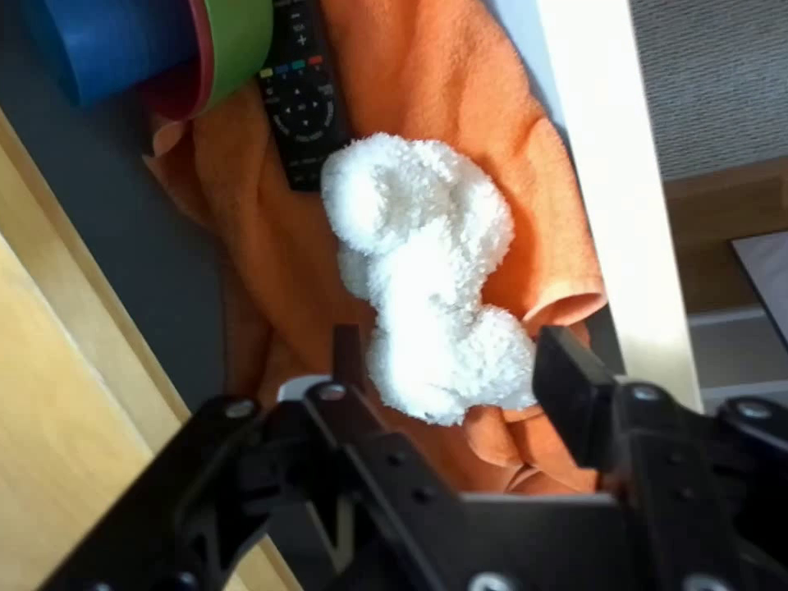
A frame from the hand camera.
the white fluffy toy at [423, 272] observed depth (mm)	325
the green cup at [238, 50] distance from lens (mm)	308
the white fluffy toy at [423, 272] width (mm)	90
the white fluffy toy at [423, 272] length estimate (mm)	154
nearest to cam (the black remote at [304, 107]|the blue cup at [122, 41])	blue cup
